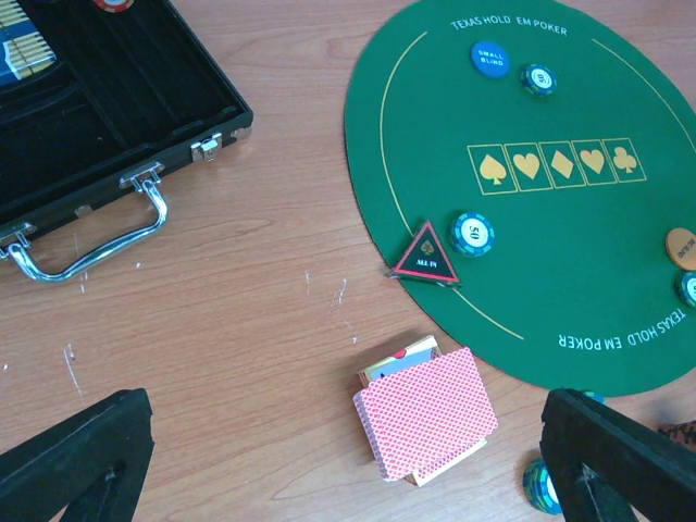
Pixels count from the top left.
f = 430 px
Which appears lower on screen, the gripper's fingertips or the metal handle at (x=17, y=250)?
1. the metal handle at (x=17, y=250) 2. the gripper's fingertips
2
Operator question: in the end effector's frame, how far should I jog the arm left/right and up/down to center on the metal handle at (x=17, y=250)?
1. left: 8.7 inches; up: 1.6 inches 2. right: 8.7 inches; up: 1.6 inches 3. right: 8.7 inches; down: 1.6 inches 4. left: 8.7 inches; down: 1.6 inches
4
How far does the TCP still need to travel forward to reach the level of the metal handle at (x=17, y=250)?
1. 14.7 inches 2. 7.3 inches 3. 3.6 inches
2
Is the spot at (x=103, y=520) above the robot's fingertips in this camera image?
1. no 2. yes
1
